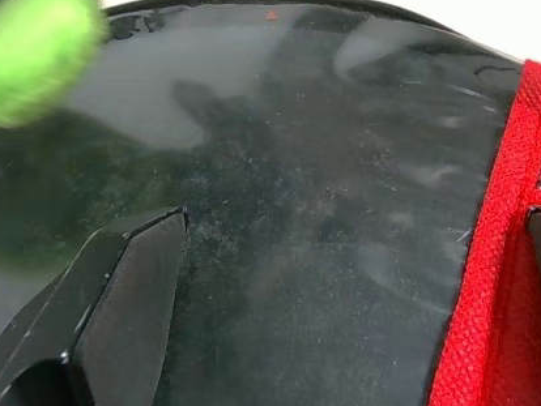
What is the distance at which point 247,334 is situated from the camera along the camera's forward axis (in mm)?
101

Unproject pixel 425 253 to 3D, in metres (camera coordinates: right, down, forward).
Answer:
(0.033, 0.011, 0.106)

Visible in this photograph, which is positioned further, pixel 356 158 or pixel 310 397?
pixel 356 158

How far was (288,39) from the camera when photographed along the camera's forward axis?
15.5cm

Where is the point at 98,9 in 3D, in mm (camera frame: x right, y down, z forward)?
(-44, -50, 133)

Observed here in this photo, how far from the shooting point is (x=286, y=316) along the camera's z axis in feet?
0.335

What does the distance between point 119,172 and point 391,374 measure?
0.081m

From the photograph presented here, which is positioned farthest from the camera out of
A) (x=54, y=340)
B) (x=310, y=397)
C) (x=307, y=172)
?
(x=307, y=172)

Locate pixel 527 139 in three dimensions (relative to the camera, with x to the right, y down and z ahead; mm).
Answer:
(61, -15, 116)

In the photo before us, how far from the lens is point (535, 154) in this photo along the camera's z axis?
113 mm

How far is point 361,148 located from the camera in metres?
0.127

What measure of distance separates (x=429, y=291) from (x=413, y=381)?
19 millimetres

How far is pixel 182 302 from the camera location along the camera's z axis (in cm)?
10.8

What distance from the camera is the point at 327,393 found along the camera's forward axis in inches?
3.61

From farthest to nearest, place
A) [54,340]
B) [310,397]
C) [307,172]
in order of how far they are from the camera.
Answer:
1. [307,172]
2. [310,397]
3. [54,340]

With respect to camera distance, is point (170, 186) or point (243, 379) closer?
point (243, 379)

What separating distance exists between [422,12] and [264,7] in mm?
65

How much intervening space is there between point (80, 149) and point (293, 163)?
56mm

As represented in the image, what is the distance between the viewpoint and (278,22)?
0.529 feet

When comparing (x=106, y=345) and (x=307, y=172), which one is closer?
(x=106, y=345)

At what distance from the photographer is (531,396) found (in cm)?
8.4

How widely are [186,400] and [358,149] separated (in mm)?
69

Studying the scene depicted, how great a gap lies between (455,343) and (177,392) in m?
0.051
